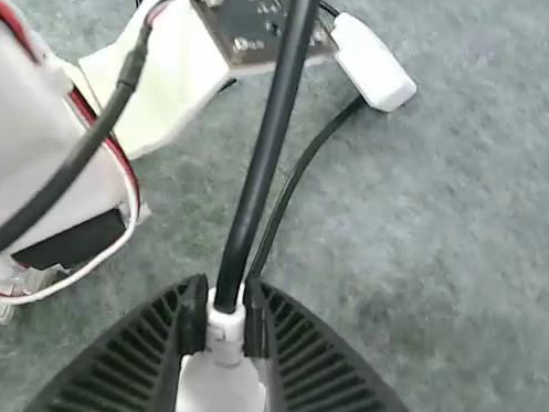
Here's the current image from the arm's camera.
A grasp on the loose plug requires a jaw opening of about 2.7 centimetres.
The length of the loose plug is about 6.2 centimetres.
